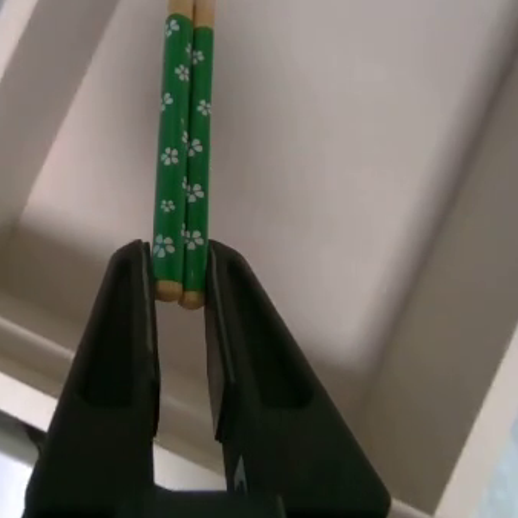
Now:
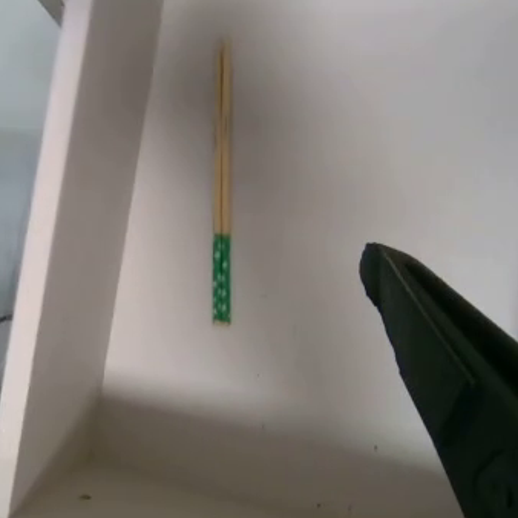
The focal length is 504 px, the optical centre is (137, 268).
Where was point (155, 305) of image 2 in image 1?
[94, 151]
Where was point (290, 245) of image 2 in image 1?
[233, 130]
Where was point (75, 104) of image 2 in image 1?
out of view
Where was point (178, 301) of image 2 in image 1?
[117, 152]
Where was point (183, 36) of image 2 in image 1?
out of view
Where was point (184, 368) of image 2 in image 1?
[107, 215]
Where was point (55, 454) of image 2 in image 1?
out of view
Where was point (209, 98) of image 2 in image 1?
out of view
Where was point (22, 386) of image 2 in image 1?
out of view
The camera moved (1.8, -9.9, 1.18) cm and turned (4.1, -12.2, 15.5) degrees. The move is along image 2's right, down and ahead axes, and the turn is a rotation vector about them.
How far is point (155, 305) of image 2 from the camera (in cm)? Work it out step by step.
Match in image 1: (94, 151)
Lens distortion: small
Without the rotation = (94, 151) rotated by (-4.1, 12.2, -15.5) degrees = (176, 189)
Parallax in y = 189 - 305 = -116 px
Pixels from centre = 189 - 268 = -79 px
Depth = (focal length × move down - pixels from centre × move ahead) / parallax = (504 × (-9.9) - (-79) × 1.18) / (-116) = (-4989.6 - (-93.22)) / (-116) = -4896.38 / (-116) = 42.2 cm
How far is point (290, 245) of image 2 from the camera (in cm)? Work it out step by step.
Match in image 1: (233, 130)
Lens distortion: small
Without the rotation = (233, 130) rotated by (-4.1, 12.2, -15.5) degrees = (308, 125)
Parallax in y = 125 - 245 = -120 px
Pixels from centre = 125 - 268 = -143 px
Depth = (focal length × move down - pixels from centre × move ahead) / parallax = (504 × (-9.9) - (-143) × 1.18) / (-120) = (-4989.6 - (-168.74)) / (-120) = -4820.86 / (-120) = 40.2 cm
